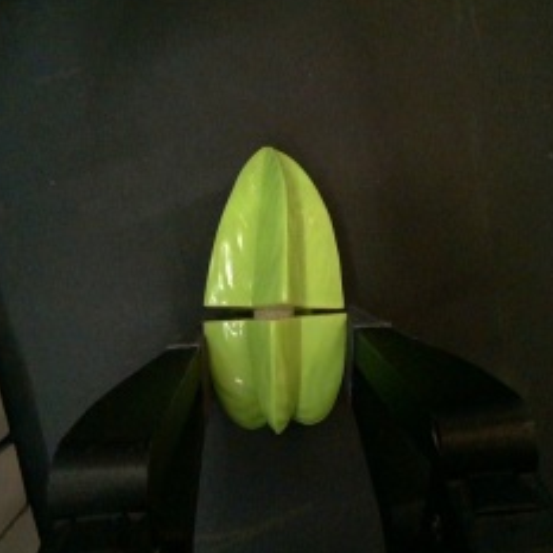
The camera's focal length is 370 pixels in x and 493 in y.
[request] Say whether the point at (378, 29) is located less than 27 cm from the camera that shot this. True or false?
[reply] true
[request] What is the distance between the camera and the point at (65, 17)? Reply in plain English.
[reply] Estimated at 14.2 cm.
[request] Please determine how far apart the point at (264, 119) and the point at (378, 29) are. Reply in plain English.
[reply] It comes to 5.3 cm.
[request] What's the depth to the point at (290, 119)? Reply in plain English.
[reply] 15.0 cm, roughly.
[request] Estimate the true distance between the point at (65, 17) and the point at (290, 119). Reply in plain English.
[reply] About 9.4 cm.
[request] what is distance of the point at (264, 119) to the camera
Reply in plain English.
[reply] Roughly 14.9 cm from the viewpoint.
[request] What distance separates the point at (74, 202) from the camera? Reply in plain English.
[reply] The camera is 14.8 cm from the point at (74, 202).
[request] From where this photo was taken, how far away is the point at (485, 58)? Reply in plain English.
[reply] Maybe 15.2 cm.
